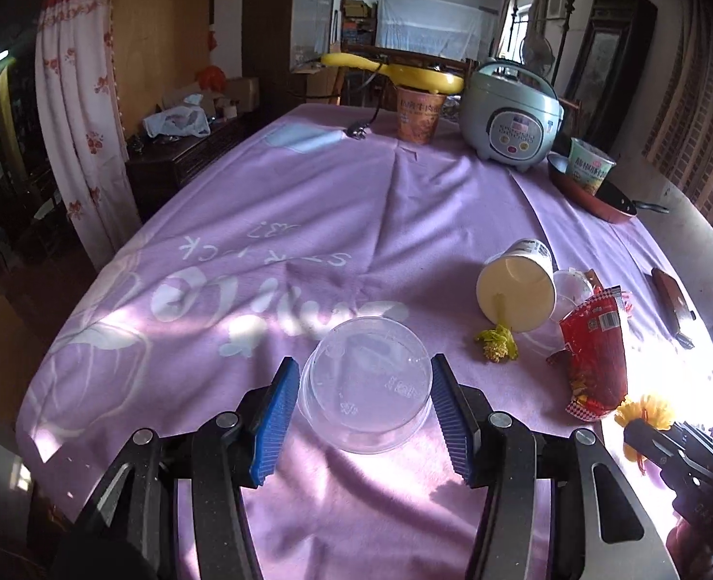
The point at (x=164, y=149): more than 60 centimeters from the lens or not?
yep
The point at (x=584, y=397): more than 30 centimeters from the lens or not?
nope
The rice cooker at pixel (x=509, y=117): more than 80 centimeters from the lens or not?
nope
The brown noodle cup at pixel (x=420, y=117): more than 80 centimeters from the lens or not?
nope
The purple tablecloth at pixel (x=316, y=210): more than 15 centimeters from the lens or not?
yep
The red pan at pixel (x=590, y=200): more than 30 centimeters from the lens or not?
yep
